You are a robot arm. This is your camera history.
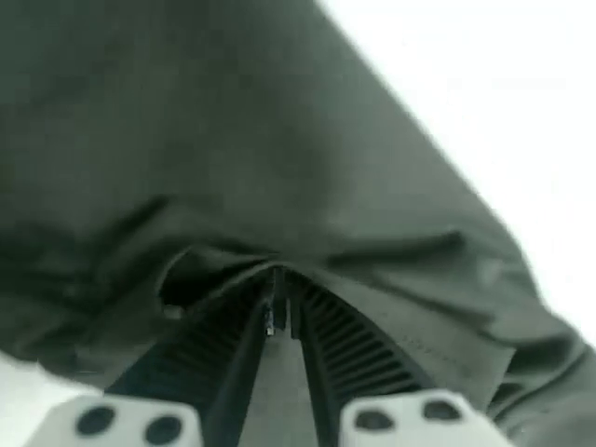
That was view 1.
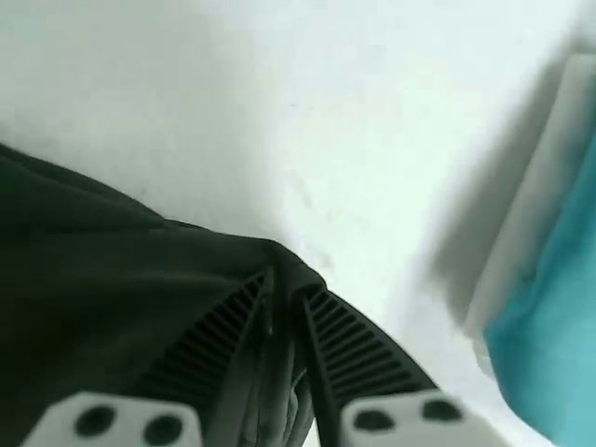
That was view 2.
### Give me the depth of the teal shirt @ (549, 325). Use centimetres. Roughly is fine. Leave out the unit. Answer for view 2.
14

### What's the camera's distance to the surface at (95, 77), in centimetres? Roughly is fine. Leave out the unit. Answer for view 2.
16

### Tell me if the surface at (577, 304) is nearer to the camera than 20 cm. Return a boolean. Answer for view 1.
True

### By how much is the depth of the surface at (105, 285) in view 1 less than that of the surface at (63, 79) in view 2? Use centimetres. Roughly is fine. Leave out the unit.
3

